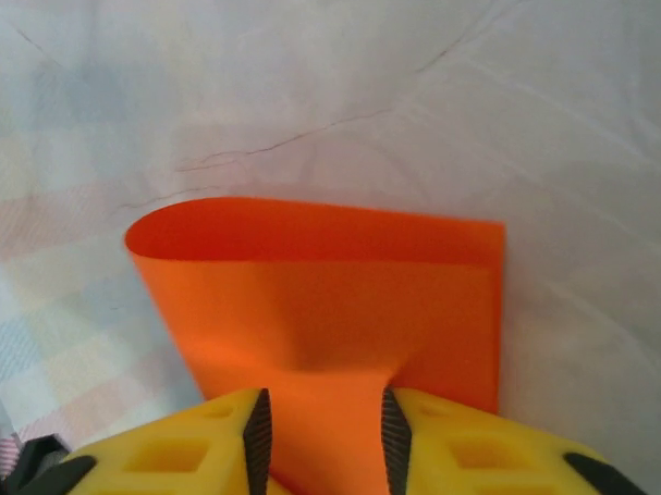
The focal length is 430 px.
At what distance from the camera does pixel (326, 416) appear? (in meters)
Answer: Estimated at 0.12 m.
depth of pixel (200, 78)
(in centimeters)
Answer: It's 11 cm away.
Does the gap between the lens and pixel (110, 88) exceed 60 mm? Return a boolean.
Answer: True
